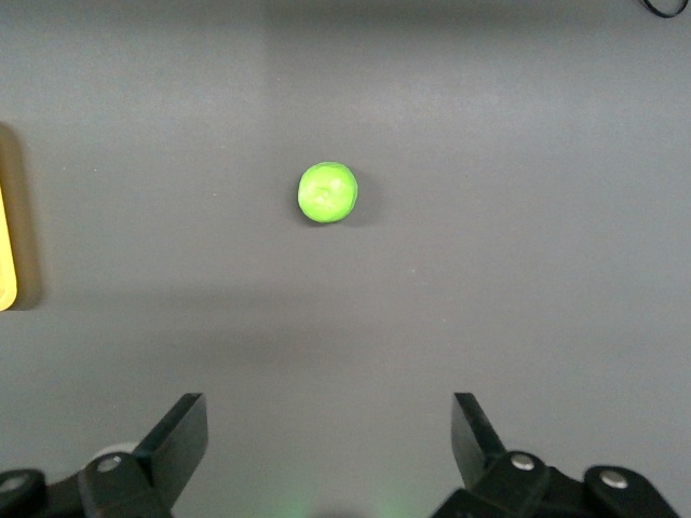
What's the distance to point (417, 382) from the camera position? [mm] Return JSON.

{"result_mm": 614}

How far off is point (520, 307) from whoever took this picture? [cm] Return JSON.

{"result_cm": 58.7}

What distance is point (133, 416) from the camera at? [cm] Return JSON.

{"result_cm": 63.3}

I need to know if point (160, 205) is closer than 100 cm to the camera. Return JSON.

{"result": true}

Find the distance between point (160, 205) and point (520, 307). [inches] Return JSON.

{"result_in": 20.4}

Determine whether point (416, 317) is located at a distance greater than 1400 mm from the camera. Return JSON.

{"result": false}

